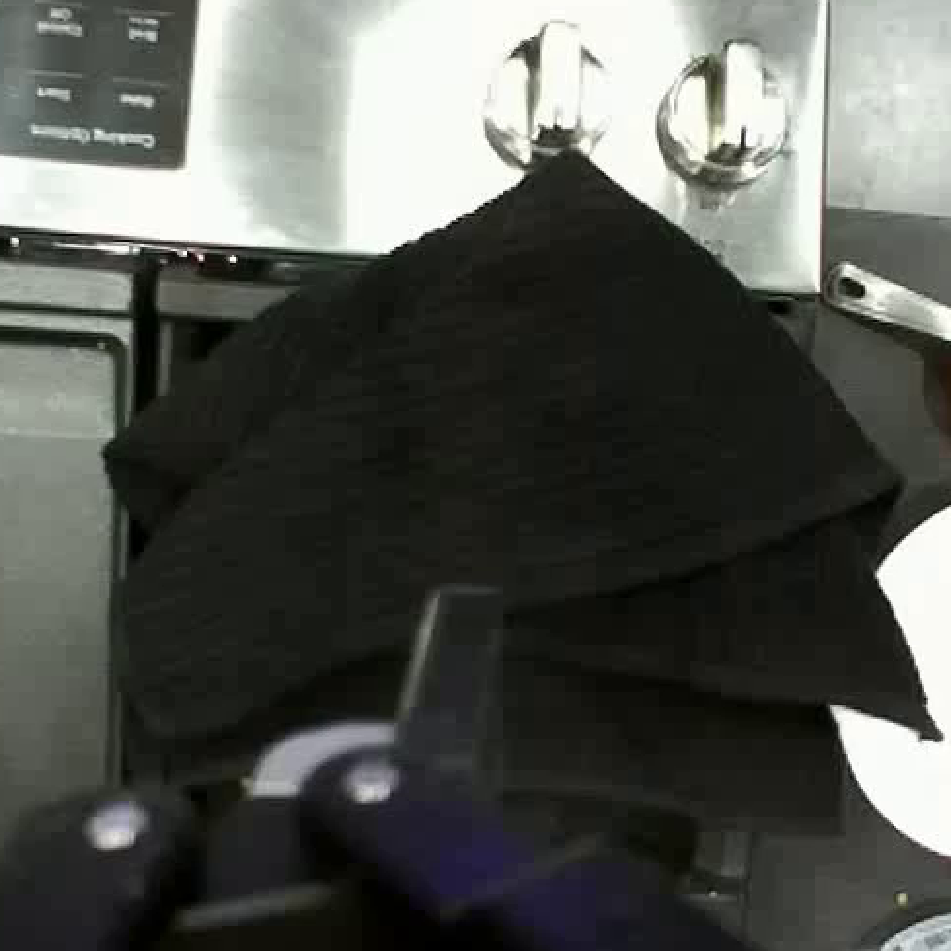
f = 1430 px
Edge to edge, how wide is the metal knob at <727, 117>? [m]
0.051 meters.
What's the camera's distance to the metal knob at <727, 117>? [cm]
54.9 centimeters.
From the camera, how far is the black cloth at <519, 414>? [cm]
50.9 centimeters.
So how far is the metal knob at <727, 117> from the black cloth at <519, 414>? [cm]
14.5 centimeters.
